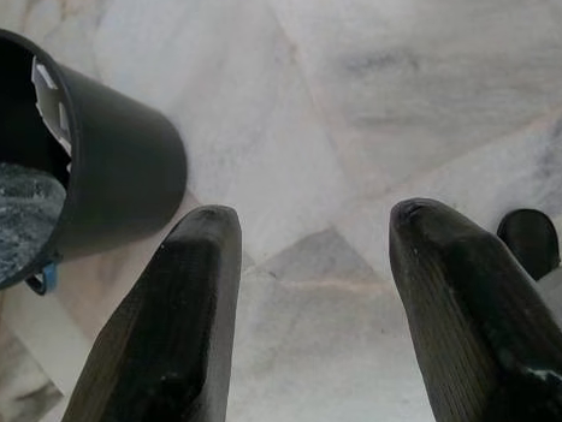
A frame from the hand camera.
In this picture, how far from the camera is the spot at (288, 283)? 0.701 meters.
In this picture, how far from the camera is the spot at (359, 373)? 0.673 meters.
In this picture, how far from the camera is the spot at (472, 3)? 0.614 meters.
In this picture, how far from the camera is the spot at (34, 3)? 0.848 meters.
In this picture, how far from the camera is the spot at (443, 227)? 0.079 meters.
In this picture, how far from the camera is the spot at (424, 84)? 0.635 meters.
